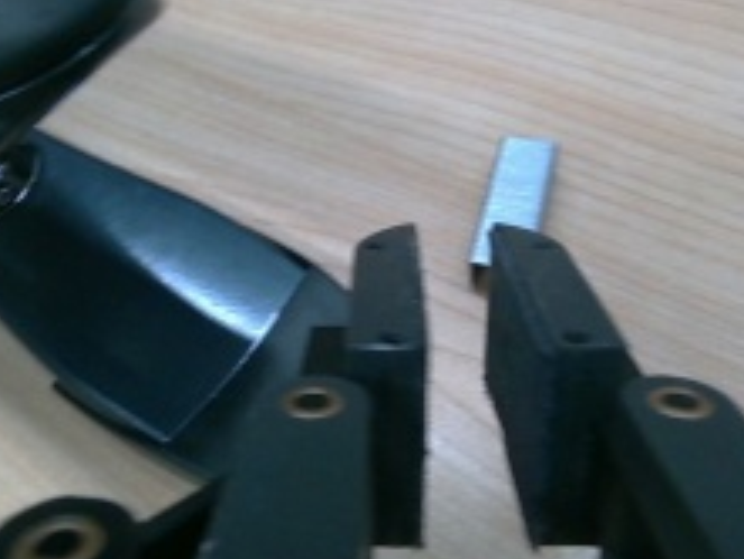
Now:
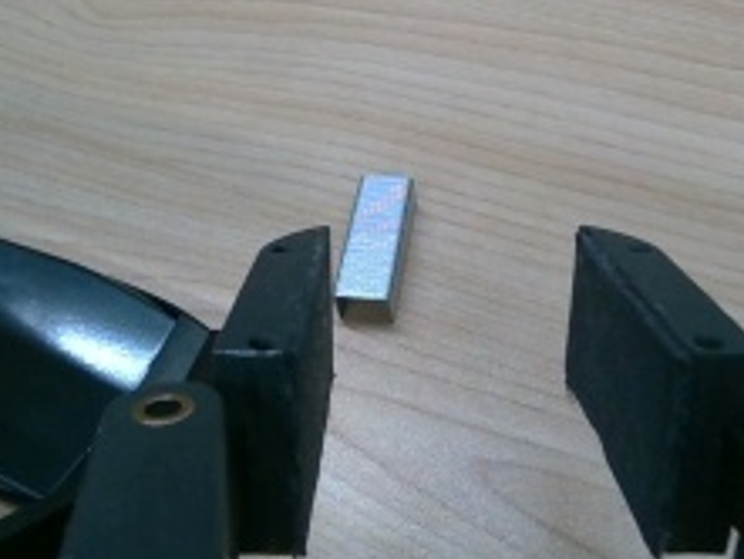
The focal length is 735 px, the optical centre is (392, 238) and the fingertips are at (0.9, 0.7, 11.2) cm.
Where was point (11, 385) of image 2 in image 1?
[134, 321]
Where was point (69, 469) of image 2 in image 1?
[190, 415]
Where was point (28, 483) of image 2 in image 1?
[149, 420]
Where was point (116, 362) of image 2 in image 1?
[242, 308]
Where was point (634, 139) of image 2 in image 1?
out of view
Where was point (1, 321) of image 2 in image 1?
[126, 256]
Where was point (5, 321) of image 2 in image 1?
[129, 256]
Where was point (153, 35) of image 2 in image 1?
out of view
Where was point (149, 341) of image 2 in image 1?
[276, 290]
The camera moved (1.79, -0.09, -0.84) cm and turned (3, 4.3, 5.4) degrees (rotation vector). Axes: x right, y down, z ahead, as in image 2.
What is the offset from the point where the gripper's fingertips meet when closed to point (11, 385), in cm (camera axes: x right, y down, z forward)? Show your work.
Match in image 1: (134, 321)
Lens distortion: small
Without the rotation = (134, 321) rotated by (-3, -4.3, -5.4) degrees = (79, 391)
Disparity in x = 79 − 11 = 68 px
Pixels from centre = 79 − 392 = -313 px
Depth = (focal length × move right − pixels from centre × move ahead) ÷ disparity = (735 × 1.79 − (-313) × (-0.84)) ÷ 68 = (1315.65 − 262.92) ÷ 68 = 1052.73 ÷ 68 = 15.5 cm
Right of the camera = (x − centre x) × depth ÷ focal length = (11 − 392) × 15.5 ÷ 735 = -8.0 cm
Down from the camera = (y − centre y) × depth ÷ focal length = (385 − 238) × 15.5 ÷ 735 = 3.1 cm
From the fingertips = (right, down, depth) − fingertips = (-8.0, 3.1, 15.5) − (0.9, 0.7, 11.2) = (-8.9, 2.4, 4.3) cm
Would the fingertips close on that exact spot? no
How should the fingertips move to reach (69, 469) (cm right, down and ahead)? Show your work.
Match in image 1: (190, 415)
Lens distortion: small
Without the rotation = (190, 415) rotated by (-3, -4.3, -5.4) degrees = (146, 483)
Disparity in x = 146 − 69 = 77 px
Pixels from centre = 146 − 392 = -246 px
Depth = (focal length × move right − pixels from centre × move ahead) ÷ disparity = (735 × 1.79 − (-246) × (-0.84)) ÷ 77 = (1315.65 − 206.64) ÷ 77 = 1109.01 ÷ 77 = 14.4 cm
Right of the camera = (x − centre x) × depth ÷ focal length = (69 − 392) × 14.4 ÷ 735 = -6.3 cm
Down from the camera = (y − centre y) × depth ÷ focal length = (469 − 238) × 14.4 ÷ 735 = 4.5 cm
From the fingertips = (right, down, depth) − fingertips = (-6.3, 4.5, 14.4) − (0.9, 0.7, 11.2) = (-7.2, 3.8, 3.2) cm
Would the fingertips close on that exact spot? no
